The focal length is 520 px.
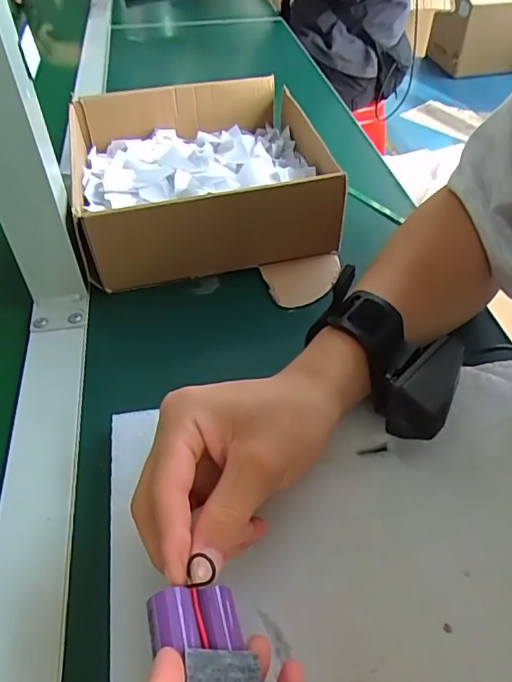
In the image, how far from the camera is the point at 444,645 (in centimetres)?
23.4

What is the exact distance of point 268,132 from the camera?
1.749 ft

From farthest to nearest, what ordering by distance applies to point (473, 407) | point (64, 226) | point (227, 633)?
point (64, 226) > point (473, 407) > point (227, 633)

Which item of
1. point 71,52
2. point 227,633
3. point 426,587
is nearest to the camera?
point 227,633

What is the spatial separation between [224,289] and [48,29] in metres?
0.89

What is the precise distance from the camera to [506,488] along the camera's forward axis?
283mm

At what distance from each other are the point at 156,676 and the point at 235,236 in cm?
29.4

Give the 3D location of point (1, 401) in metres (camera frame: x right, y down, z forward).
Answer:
(-0.275, 0.065, 0.564)

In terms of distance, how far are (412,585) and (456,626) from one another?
0.080ft

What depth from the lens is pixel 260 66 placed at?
107.6 cm

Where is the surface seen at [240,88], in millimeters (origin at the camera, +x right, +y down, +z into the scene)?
(-15, -248, 513)

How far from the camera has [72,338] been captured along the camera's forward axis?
0.37 m

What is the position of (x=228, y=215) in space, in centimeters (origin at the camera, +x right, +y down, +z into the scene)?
(-2.0, -9.1, 37.9)

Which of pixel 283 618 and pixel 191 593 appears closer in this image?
pixel 191 593

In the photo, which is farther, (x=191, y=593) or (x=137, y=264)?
(x=137, y=264)

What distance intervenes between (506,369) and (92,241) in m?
0.30

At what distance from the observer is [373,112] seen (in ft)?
4.49

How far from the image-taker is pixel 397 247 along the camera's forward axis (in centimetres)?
35.5

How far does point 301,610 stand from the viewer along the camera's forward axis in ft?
0.80

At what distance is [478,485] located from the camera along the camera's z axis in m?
0.28

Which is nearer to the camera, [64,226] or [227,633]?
[227,633]

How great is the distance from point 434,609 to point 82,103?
484 mm

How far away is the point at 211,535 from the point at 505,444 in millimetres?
186
